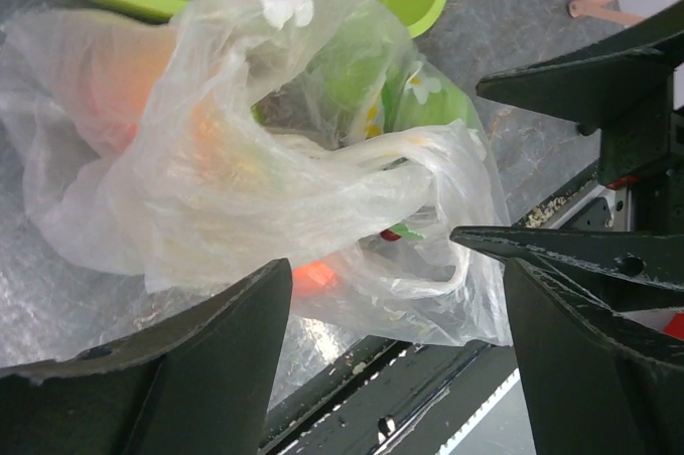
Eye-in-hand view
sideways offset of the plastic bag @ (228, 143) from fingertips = Left 6 cm
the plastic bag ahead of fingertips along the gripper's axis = 4 cm
